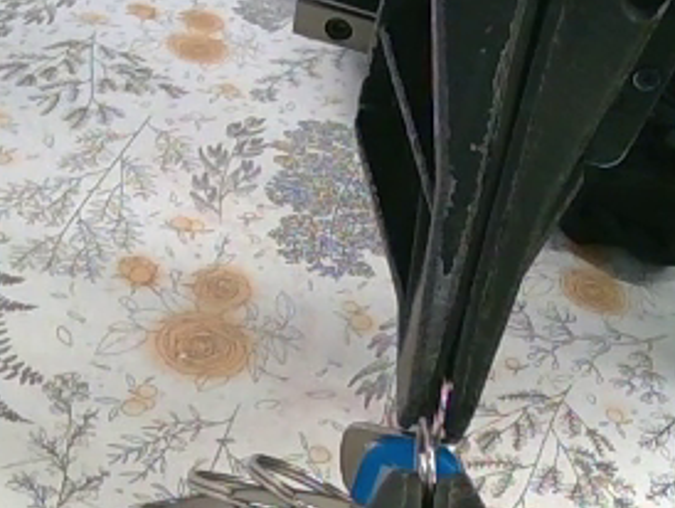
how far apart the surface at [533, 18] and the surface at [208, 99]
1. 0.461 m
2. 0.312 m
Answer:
1
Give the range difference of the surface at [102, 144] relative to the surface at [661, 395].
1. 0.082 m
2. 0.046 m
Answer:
1
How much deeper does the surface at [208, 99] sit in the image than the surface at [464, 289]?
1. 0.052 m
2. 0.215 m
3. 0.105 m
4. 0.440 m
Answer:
4
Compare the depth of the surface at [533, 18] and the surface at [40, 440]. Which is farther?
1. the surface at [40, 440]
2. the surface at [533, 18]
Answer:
1
